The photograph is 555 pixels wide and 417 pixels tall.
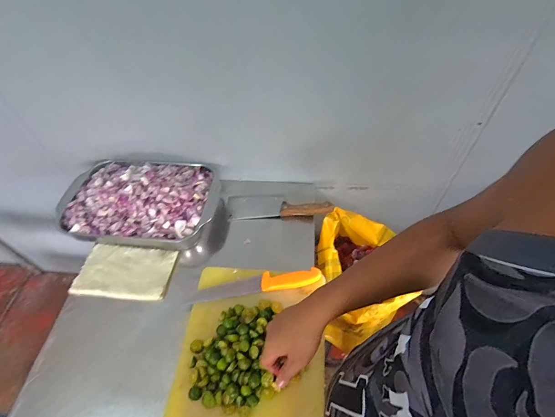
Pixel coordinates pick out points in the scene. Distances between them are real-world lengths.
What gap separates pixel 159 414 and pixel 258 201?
0.556 m

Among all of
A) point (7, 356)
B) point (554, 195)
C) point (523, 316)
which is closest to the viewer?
point (523, 316)

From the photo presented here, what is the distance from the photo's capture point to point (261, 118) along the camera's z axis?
0.822 meters

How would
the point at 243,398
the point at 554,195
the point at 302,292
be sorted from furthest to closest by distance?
1. the point at 302,292
2. the point at 243,398
3. the point at 554,195

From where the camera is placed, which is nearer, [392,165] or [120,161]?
[392,165]

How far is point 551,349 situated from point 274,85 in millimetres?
698

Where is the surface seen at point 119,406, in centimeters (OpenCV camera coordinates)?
(-32.3, 40.5, 63.9)

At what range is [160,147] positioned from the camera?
94.4 cm

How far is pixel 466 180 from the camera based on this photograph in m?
0.749

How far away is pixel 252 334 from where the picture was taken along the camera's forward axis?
656 millimetres

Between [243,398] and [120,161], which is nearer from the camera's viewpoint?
[243,398]

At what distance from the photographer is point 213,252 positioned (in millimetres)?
887

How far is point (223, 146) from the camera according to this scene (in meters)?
0.904

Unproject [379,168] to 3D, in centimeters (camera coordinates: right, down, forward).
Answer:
(27.7, -10.8, 84.7)

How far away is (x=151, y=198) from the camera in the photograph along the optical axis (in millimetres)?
807

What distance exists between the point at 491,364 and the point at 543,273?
0.187ft

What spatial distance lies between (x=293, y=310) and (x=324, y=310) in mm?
48

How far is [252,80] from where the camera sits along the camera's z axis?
2.447ft

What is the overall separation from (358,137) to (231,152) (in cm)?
37.2

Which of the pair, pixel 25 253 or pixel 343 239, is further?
pixel 25 253

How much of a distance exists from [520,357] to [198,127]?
0.847 metres

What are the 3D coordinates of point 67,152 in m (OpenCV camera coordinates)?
(-0.637, -0.169, 0.944)

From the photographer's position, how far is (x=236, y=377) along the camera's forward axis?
0.613 meters
